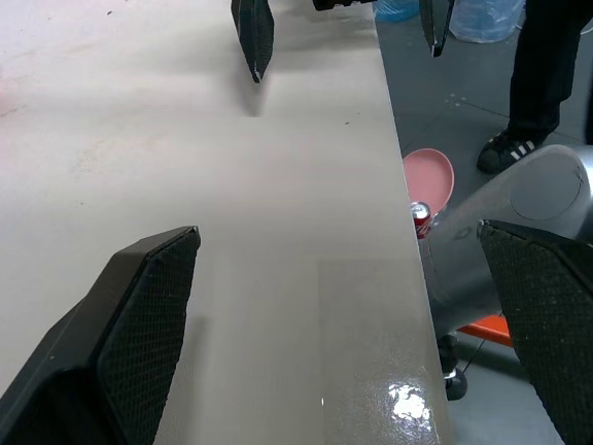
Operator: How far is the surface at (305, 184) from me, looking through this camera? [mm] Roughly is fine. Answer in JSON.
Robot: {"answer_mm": 157}
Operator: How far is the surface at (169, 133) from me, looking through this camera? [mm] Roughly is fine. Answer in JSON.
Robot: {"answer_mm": 189}
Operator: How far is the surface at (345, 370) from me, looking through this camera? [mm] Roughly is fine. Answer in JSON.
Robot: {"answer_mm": 111}
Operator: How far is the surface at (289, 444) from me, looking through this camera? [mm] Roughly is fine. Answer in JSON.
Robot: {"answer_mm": 101}
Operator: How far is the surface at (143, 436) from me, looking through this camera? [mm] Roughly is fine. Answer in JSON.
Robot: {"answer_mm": 69}
